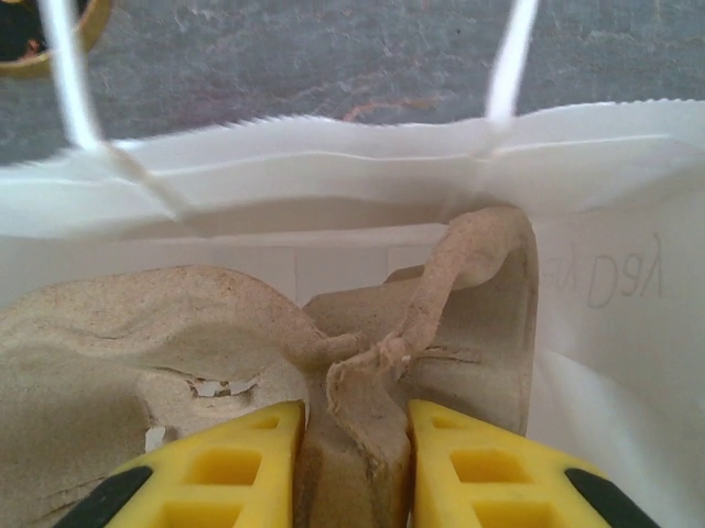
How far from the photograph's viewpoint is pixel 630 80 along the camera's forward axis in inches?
14.14

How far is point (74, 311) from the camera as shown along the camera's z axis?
101mm

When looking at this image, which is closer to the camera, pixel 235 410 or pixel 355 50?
pixel 235 410

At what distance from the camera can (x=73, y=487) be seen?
12.5 centimetres

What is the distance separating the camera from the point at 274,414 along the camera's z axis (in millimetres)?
82

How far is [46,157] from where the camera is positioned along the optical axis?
1.251 ft

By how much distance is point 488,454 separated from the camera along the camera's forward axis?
0.071m

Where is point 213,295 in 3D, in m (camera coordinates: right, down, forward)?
(-0.031, 0.007, 0.092)

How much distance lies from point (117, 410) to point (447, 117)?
0.327m

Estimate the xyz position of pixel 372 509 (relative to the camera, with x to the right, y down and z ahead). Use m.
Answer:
(0.003, 0.043, 0.074)

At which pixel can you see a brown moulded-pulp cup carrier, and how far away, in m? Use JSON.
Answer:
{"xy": [165, 319], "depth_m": 0.096}

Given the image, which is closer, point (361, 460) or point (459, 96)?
point (361, 460)

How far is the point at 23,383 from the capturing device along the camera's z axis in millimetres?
113

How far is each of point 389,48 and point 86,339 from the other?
0.351 m

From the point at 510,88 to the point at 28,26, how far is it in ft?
1.382

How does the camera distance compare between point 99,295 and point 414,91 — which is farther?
point 414,91

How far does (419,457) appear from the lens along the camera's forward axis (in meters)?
0.069

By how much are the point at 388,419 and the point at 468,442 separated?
1.5cm
